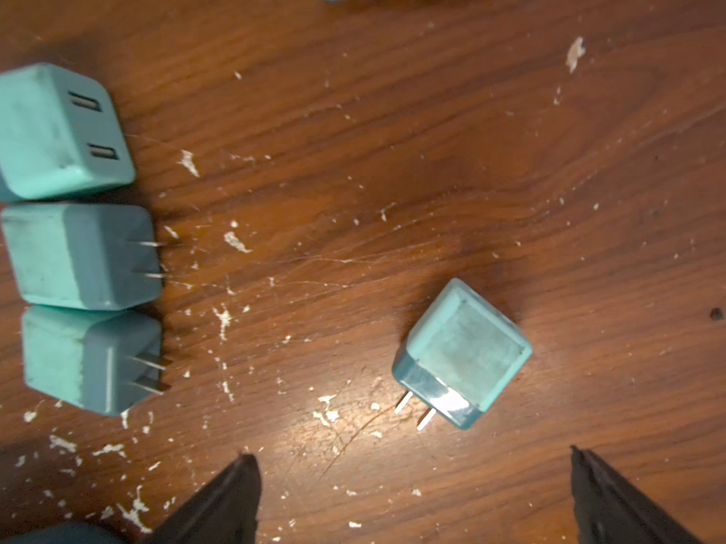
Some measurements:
Query: How far left/right must the TCP travel to sit in line with the teal plug at 32,116? Report lengths in centimeters. Tell me briefly.
Result: Estimate: 14.2 cm to the left.
Query: Tell me how much farther the gripper must advance to line up with the teal plug at 32,116. Report lengths in centimeters. Tell me briefly.
Result: 7.4 cm forward.
Query: Up-down offset from the TCP line to the teal plug at 32,116, per the wrist camera? Report lengths in centimeters. Tell me briefly.
Result: 8.8 cm up in the wrist view.
